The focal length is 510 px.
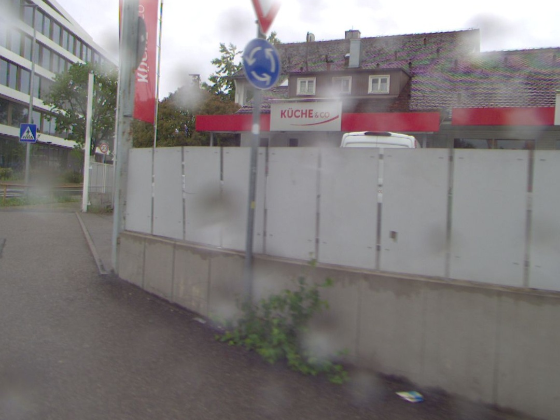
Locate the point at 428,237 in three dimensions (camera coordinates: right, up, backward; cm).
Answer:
(109, -19, -374)

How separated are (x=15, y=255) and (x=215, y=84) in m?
33.7

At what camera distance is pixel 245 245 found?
4.62 meters

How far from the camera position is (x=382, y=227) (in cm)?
385

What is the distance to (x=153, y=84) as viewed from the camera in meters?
19.6

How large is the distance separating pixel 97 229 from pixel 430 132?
1139 centimetres

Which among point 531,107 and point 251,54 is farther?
point 531,107

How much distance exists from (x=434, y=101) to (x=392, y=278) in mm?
18087

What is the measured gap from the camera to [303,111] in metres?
18.6

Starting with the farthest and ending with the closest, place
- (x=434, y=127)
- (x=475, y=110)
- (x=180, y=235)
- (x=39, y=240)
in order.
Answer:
(x=475, y=110), (x=434, y=127), (x=39, y=240), (x=180, y=235)

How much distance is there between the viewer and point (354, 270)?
4.00 metres

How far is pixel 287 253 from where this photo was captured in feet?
14.2

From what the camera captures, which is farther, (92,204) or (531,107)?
(531,107)

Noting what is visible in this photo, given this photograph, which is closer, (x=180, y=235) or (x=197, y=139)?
(x=180, y=235)

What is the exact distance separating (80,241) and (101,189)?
8.37 m

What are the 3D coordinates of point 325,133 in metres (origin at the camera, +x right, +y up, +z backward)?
(1.71, 2.76, -18.90)

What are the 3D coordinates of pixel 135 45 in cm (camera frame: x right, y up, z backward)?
(-162, 177, -569)

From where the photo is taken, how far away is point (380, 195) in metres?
3.89

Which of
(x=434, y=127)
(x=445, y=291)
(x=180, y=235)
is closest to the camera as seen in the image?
(x=445, y=291)

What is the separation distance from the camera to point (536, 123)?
684 inches

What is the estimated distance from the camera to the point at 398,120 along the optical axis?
17.2 metres

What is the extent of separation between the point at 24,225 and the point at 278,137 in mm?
13317

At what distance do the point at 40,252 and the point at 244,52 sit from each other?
485 centimetres
